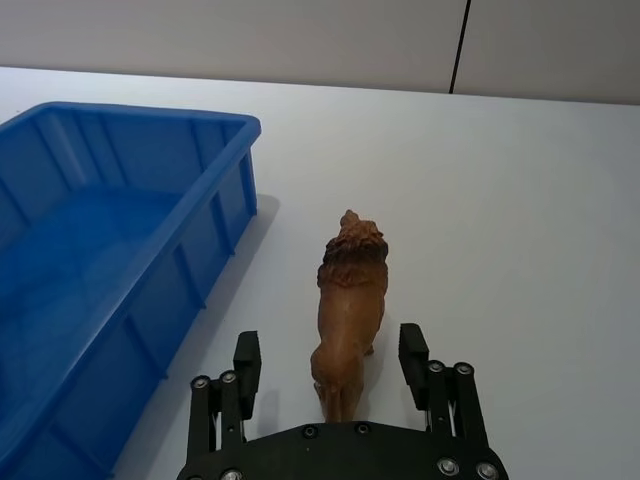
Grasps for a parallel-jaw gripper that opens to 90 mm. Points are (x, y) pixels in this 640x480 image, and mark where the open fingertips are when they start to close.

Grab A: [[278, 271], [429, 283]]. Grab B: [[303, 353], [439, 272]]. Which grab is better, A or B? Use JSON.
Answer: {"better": "A", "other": "slips"}

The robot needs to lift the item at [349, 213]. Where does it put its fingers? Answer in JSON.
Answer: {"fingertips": [[294, 309], [412, 314]]}

